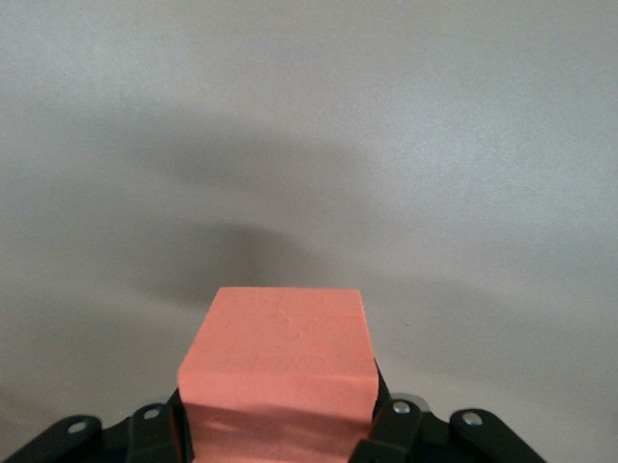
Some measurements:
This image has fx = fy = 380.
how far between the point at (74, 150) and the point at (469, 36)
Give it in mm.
About 301 mm
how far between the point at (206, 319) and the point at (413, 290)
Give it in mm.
About 190 mm
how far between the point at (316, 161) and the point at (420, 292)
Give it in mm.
About 129 mm
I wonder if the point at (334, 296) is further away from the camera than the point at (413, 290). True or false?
False
